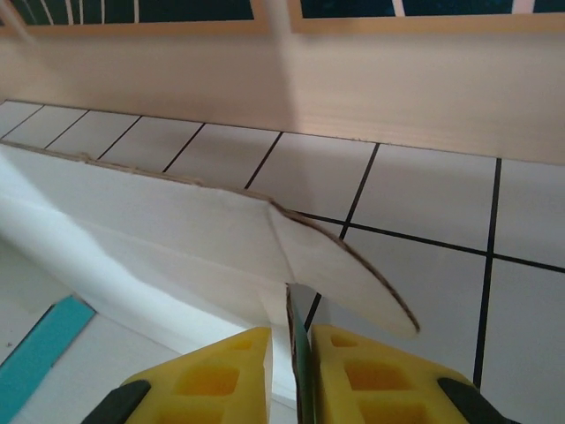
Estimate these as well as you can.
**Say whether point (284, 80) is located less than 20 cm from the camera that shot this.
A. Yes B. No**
B

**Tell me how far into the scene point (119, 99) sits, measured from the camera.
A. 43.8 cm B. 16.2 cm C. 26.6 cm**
A

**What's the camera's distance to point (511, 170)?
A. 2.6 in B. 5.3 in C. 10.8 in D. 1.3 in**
C

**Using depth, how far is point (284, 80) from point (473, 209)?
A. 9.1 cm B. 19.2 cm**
B

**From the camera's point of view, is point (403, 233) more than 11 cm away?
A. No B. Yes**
B

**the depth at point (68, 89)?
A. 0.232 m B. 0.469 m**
B

